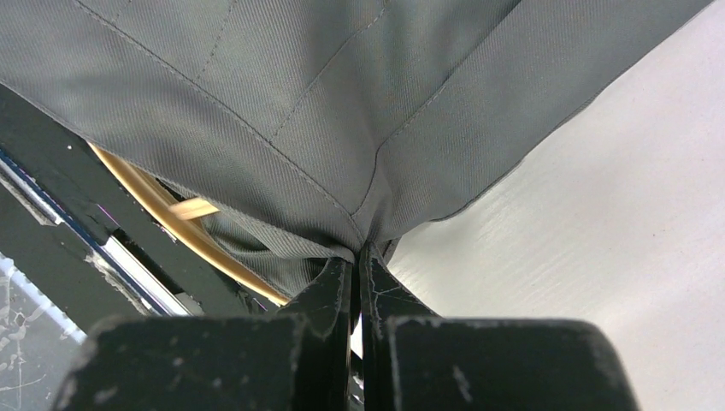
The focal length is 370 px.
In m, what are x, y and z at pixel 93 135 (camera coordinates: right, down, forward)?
(-0.095, -0.025, 0.131)

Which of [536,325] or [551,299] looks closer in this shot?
[536,325]

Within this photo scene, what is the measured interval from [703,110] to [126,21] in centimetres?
22.2

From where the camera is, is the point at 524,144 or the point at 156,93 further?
the point at 524,144

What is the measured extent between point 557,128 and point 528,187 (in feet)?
0.091

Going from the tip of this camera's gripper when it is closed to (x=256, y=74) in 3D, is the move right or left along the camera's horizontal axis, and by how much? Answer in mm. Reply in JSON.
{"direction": "left", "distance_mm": 34}

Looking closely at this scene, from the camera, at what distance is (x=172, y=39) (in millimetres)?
130

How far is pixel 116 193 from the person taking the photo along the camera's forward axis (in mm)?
207

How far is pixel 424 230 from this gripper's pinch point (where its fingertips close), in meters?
0.043

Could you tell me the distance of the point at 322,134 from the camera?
0.130 m

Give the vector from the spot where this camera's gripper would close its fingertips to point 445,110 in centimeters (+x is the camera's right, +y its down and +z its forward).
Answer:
(3.7, -5.7, 0.4)

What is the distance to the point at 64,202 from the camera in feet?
0.702

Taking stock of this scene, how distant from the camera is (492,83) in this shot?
0.148 meters

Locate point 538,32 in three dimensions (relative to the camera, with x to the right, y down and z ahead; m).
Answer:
(0.069, -0.067, 0.142)

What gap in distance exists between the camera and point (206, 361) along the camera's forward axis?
1.26 inches

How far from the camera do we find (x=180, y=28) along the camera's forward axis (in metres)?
0.129

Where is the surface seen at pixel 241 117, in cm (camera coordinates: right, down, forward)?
(-4.2, -3.1, 12.9)

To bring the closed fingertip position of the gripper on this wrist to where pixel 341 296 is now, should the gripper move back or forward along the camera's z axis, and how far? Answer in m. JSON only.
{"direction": "back", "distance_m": 0.060}

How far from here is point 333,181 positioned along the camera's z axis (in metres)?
0.131

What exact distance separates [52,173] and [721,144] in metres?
0.328

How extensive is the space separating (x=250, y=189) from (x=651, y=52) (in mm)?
163

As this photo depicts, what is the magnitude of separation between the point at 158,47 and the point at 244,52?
32 mm

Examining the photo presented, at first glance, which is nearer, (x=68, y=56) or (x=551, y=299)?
(x=68, y=56)

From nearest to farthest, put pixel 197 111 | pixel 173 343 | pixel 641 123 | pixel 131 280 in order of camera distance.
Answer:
pixel 173 343 → pixel 197 111 → pixel 641 123 → pixel 131 280

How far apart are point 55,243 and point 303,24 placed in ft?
0.677

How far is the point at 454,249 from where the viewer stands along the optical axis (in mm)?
176

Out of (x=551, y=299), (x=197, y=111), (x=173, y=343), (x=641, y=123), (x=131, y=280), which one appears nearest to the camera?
(x=173, y=343)
